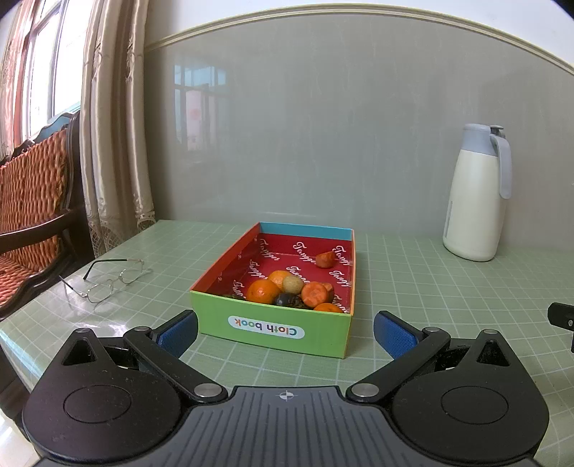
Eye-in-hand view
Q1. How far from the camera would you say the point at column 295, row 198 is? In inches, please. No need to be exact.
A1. 25 in

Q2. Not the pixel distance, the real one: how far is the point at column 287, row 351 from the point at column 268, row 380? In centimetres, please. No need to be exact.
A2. 4 cm

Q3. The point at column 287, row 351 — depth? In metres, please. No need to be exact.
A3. 0.26 m

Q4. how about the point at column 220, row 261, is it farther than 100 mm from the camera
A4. yes

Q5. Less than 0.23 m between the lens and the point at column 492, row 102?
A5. no

